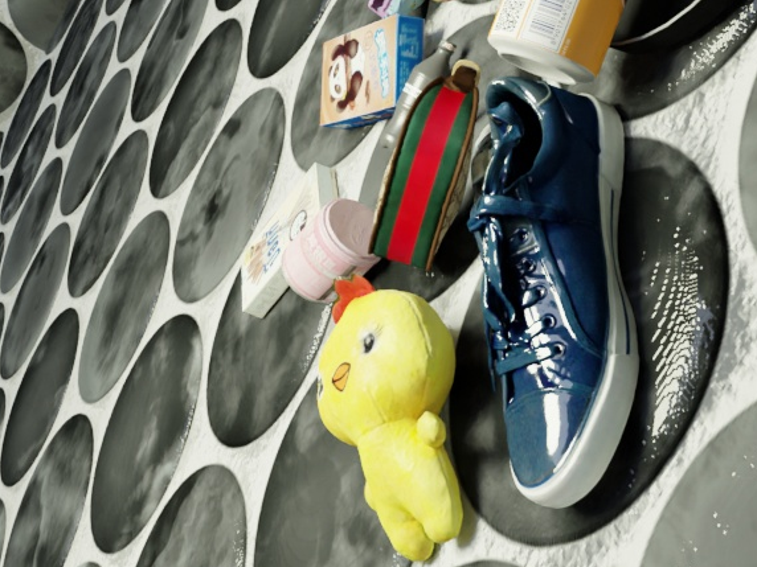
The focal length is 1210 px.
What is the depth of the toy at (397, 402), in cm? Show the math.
Edges: (392, 289), (407, 559)
Actual size: about 19.3 cm
Apparent size = sqrt((407 - 392)^2 + (559 - 289)^2) = 270 px
Distance = focal length * actual size / apparent size = 1210 * 19.3 / 270 = 86.5 cm
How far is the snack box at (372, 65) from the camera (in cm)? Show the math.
Edges: (373, 22), (373, 123)
Actual size: about 9.7 cm
Apparent size = 123 - 22 = 101 px
Distance = focal length * actual size / apparent size = 1210 * 9.7 / 101 = 116.2 cm
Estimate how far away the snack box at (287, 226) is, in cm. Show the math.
Edges: (323, 164), (243, 312)
Actual size: about 16.7 cm
Apparent size = sqrt((323 - 243)^2 + (312 - 164)^2) = 168 px
Distance = focal length * actual size / apparent size = 1210 * 16.7 / 168 = 120.3 cm
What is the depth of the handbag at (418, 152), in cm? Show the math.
Edges: (462, 59), (401, 264)
Actual size: about 16.9 cm
Apparent size = sqrt((462 - 401)^2 + (264 - 59)^2) = 214 px
Distance = focal length * actual size / apparent size = 1210 * 16.9 / 214 = 95.6 cm
